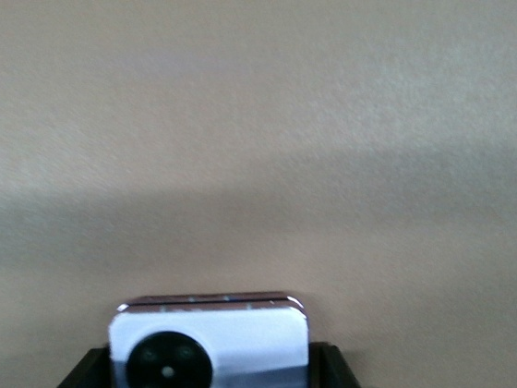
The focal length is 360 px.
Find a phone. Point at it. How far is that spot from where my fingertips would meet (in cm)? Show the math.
Where the fingertips would meet: pixel (215, 353), depth ≈ 16.4 cm
Phone: pixel (210, 367), depth ≈ 12.4 cm
Ahead = object depth - fingertip depth = 12.4 - 16.4 = -4.0 cm
Right of the fingertips ≈ 0.1 cm
Down from the fingertips ≈ -0.9 cm
Distance = √(ahead² + right² + down²) = √((-4.0)² + 0.1² + (-0.9)²) = 4.1 cm
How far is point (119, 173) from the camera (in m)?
0.135
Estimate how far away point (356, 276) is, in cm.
13.9
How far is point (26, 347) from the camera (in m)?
0.144
